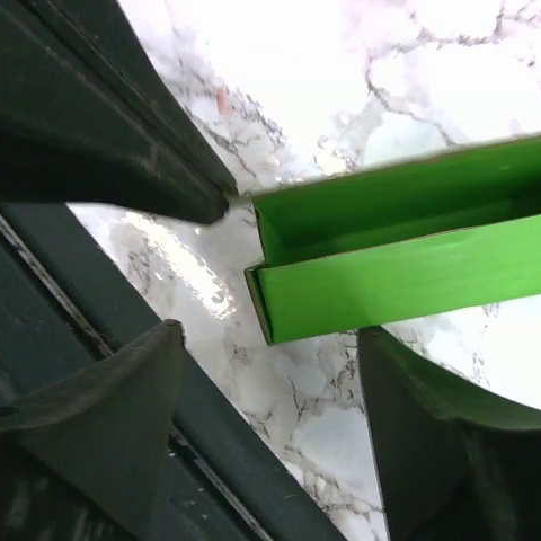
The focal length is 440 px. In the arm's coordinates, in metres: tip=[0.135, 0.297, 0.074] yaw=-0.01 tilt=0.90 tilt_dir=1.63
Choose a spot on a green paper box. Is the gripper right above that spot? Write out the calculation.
Green paper box: pixel (348, 225)
Going straight down, the gripper lands at: (267, 331)
Offset right in the image ≈ 0.030 m
Offset up in the image ≈ 0.040 m
Image right, in the arm's axes = (cos(yaw), sin(yaw)) = (cos(-0.01), sin(-0.01)) = (1.000, -0.010)
Image up, in the arm's axes = (-sin(yaw), cos(yaw)) = (0.010, 1.000)
Move = offset right * image right + offset up * image up = 0.030 * (1.000, -0.010) + 0.040 * (0.010, 1.000) = (0.030, 0.040) m
Goal = tip + move = (0.135, 0.297) + (0.030, 0.040) = (0.165, 0.337) m
Distance to move = sqrt(0.030^2 + 0.040^2) = 0.050 m
Lined up (within 0.02 m)? 0.050 >= 0.02, so no
